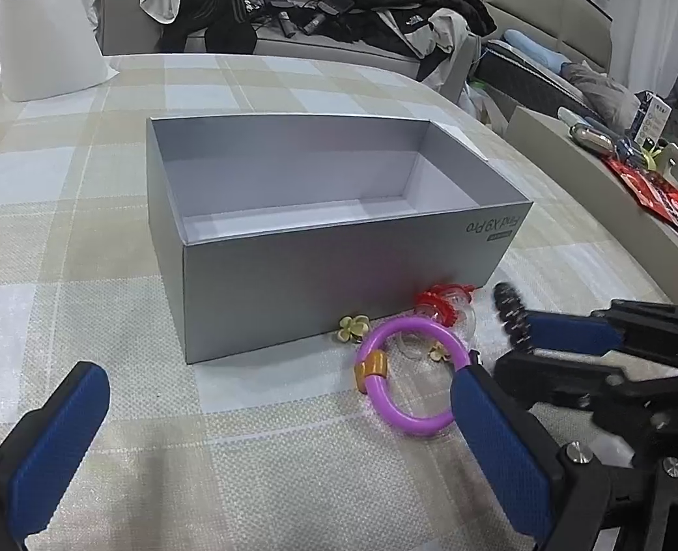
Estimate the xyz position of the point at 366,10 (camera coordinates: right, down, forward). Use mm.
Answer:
(139, -986, 1271)

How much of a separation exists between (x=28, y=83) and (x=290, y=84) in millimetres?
301

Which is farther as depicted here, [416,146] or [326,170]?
[416,146]

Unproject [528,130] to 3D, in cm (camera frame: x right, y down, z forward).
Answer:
(27.0, -19.4, 48.9)

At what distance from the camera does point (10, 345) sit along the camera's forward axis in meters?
0.12

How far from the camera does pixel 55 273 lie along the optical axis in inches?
6.30

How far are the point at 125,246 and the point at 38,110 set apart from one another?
23.6 cm

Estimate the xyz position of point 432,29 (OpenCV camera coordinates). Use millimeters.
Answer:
(375, -881, 1242)

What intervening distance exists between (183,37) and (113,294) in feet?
3.51

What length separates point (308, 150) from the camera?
22.4 centimetres

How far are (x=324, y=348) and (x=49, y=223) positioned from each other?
0.17m

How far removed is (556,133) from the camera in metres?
0.46

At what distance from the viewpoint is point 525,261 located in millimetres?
280

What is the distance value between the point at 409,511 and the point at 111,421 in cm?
11.4

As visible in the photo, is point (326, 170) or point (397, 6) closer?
point (326, 170)

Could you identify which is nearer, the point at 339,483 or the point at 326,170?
the point at 339,483

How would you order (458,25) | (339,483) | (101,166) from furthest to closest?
(458,25), (101,166), (339,483)

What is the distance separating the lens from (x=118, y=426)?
12.2 cm

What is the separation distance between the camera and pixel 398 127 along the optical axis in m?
0.24

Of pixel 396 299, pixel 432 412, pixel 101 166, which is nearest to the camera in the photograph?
pixel 432 412

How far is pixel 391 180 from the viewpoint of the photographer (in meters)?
0.28

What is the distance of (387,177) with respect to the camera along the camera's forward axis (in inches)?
10.64

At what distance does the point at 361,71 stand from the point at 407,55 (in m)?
0.91
